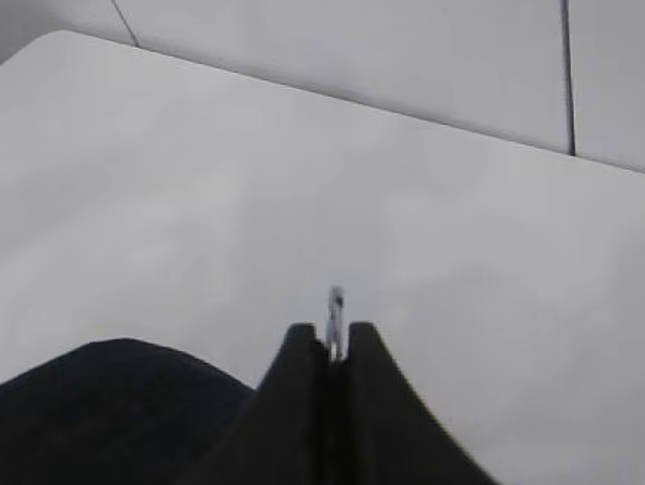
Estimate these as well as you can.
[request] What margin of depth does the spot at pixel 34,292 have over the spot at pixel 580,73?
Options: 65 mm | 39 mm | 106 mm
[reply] 106 mm
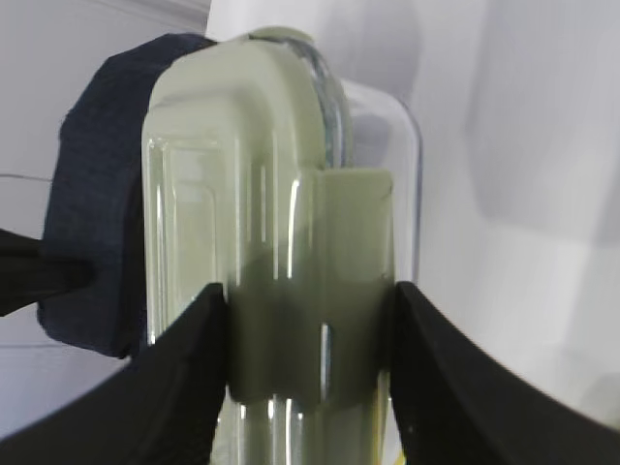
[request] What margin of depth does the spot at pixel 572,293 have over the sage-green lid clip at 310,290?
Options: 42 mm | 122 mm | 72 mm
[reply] 122 mm
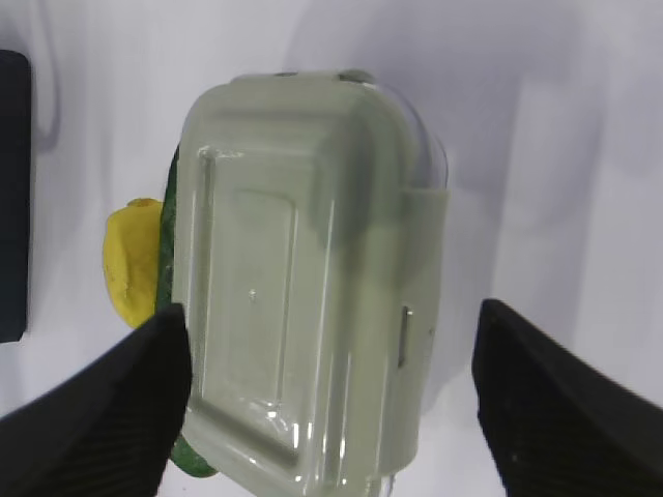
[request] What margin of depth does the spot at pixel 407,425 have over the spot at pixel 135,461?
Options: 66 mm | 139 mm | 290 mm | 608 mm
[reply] 66 mm
